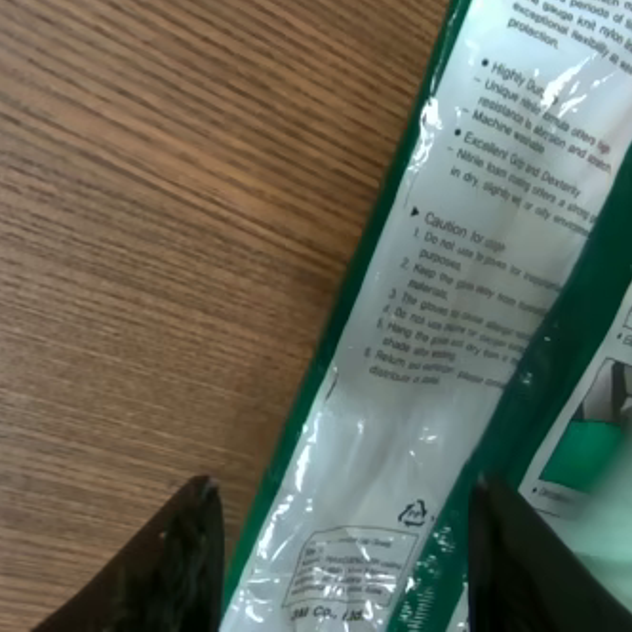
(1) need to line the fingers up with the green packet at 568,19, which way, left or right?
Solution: Right.
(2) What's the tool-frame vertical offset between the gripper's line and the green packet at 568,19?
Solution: Up by 6.6 cm.
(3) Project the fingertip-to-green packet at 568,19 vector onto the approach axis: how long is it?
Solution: 7.3 cm.
